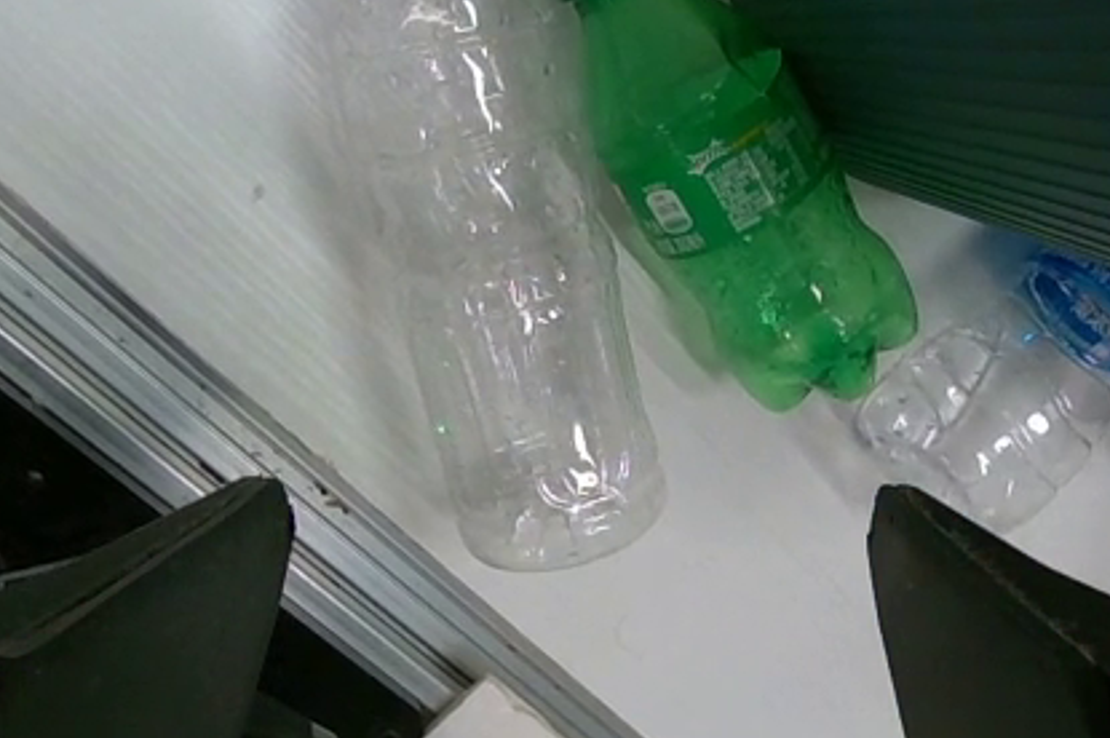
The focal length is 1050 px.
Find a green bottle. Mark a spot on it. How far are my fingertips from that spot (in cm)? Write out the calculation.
Where the fingertips would meet: at (573, 505), depth ≈ 14.9 cm
Green bottle: at (718, 156), depth ≈ 28.0 cm
Ahead = object depth − fingertip depth = 28.0 − 14.9 = 13.1 cm
Right of the fingertips ≈ 3.4 cm
Down from the fingertips ≈ -7.8 cm
Straight-line distance = √(ahead² + right² + down²) = √(13.1² + 3.4² + (-7.8)²) = 15.6 cm
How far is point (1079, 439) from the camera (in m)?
0.413
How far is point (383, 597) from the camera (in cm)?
34.7
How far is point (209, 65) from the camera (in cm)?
28.8
